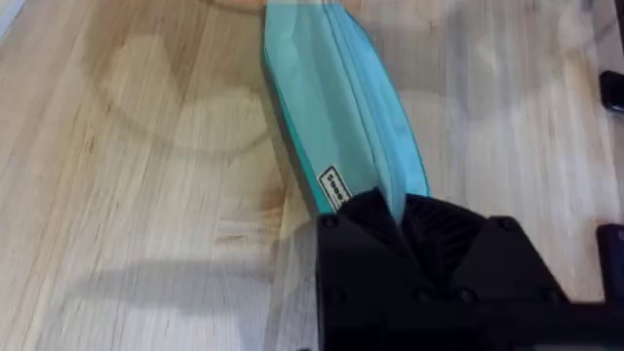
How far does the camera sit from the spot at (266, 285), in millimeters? Roughly 258 mm.
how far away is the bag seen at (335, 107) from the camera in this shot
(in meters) Roughly 0.213 m.
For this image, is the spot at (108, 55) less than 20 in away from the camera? Yes.
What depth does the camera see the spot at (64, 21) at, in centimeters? Roughly 29.0 cm.
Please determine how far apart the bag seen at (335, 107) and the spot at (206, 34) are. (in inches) Roughly 6.6 in.
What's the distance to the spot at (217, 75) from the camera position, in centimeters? Roughly 30.2 cm.
